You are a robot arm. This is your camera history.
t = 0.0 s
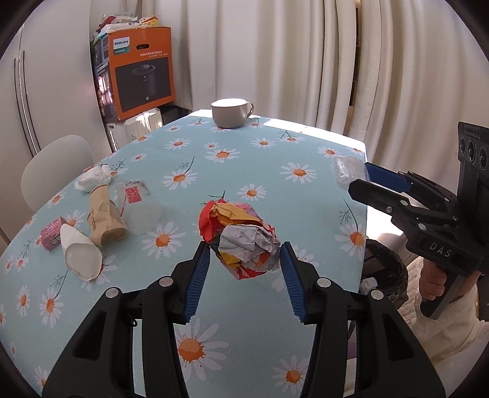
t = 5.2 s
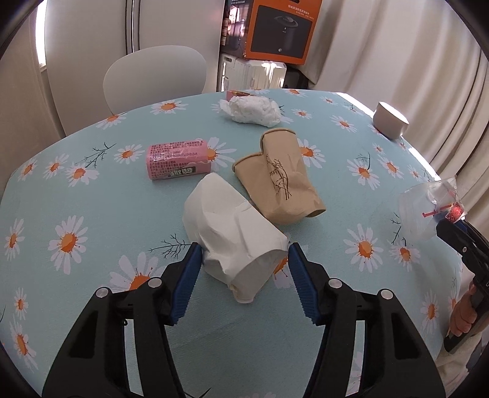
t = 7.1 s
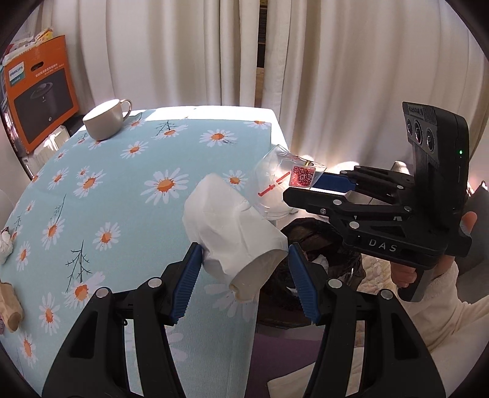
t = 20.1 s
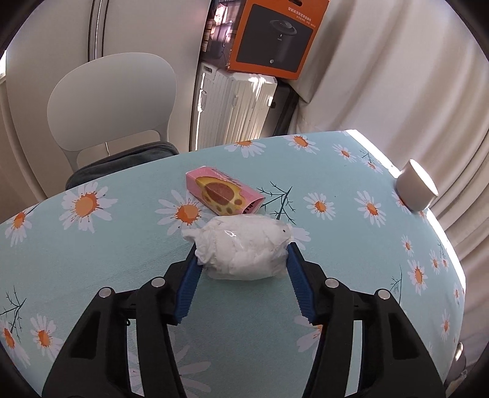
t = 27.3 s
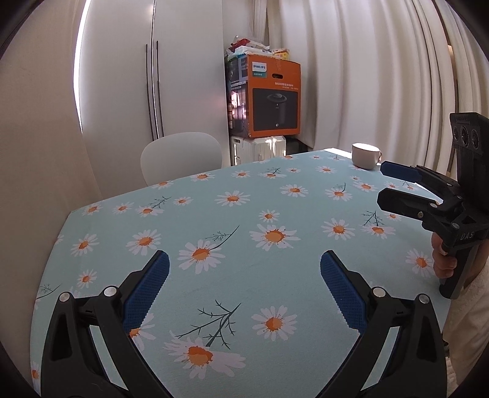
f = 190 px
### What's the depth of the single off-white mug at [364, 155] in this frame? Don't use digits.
forty-nine centimetres

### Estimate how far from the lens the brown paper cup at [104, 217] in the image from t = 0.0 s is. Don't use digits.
eighteen centimetres

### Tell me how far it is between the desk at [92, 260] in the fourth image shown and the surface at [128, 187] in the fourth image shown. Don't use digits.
eight centimetres

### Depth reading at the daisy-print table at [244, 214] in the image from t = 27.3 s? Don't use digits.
thirty-two centimetres

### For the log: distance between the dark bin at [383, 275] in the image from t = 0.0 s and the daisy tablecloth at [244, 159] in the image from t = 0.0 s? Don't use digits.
sixty centimetres

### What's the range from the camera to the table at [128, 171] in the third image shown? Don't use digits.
twenty-five centimetres

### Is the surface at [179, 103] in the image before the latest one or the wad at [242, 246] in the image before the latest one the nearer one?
the wad at [242, 246] in the image before the latest one

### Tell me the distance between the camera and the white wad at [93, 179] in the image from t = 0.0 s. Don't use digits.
twenty-eight centimetres

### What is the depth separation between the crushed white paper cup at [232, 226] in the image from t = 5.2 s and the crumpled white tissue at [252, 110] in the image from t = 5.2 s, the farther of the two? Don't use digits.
thirteen centimetres

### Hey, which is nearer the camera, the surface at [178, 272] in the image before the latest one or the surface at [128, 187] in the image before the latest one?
the surface at [178, 272] in the image before the latest one

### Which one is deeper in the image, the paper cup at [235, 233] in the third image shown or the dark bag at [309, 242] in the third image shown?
the dark bag

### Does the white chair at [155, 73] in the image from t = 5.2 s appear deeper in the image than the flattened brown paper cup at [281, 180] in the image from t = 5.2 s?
yes

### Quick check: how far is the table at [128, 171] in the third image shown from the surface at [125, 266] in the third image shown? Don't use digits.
sixteen centimetres

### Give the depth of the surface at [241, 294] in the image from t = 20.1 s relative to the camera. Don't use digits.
twelve centimetres

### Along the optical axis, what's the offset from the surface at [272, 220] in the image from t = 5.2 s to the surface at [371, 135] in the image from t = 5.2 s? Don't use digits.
nineteen centimetres

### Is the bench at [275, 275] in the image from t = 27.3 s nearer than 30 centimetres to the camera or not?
yes

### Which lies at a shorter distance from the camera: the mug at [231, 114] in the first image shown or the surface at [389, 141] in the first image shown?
the mug at [231, 114] in the first image shown

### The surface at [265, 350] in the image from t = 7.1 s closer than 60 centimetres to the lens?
yes

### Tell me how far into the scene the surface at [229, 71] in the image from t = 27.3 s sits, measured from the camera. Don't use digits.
one hundred six centimetres

